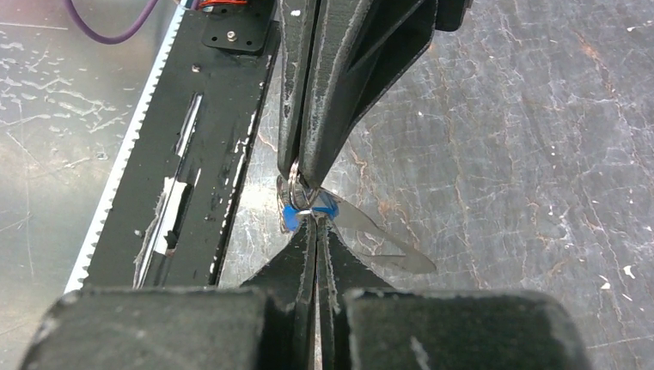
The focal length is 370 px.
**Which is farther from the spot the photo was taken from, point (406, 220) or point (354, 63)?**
Point (406, 220), it's more distant.

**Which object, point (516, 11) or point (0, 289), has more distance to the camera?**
Point (516, 11), by depth.

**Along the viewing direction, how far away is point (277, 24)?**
About 41.7 centimeters from the camera.

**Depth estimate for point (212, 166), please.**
Maybe 36.4 centimeters.

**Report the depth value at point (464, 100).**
It's 38.0 centimeters away.

